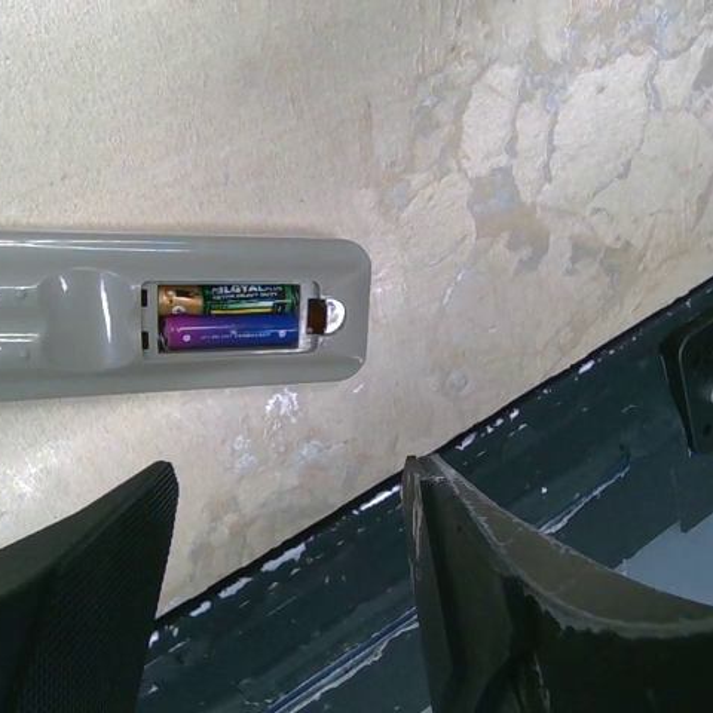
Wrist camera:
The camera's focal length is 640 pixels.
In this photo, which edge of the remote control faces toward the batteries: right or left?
Right.
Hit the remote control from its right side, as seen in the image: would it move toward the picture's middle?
No.
